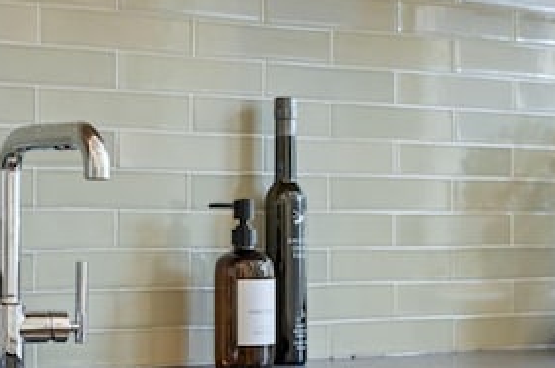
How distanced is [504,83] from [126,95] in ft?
2.31

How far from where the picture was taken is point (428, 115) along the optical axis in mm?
2613

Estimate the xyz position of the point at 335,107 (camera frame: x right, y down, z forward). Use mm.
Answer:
(85, -112, 2501)

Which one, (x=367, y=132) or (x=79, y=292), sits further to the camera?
(x=367, y=132)

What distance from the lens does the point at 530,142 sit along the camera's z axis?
9.00 ft

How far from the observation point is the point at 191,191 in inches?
92.5

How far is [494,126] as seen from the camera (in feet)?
8.86

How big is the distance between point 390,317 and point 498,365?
22cm

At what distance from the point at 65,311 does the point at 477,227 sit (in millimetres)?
774

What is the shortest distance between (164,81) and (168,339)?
0.35 m

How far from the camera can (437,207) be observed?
2.62 metres

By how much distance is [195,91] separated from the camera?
235 centimetres

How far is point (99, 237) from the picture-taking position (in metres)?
2.26

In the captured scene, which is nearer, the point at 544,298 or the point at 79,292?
the point at 79,292

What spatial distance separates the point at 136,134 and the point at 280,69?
0.26 metres

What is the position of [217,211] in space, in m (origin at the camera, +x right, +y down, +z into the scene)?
(-0.08, 0.04, 2.38)

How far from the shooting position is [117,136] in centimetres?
228

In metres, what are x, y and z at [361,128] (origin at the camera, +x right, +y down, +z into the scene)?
(0.12, -0.08, 2.53)

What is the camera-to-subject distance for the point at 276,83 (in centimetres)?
244

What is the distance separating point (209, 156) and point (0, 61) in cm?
35
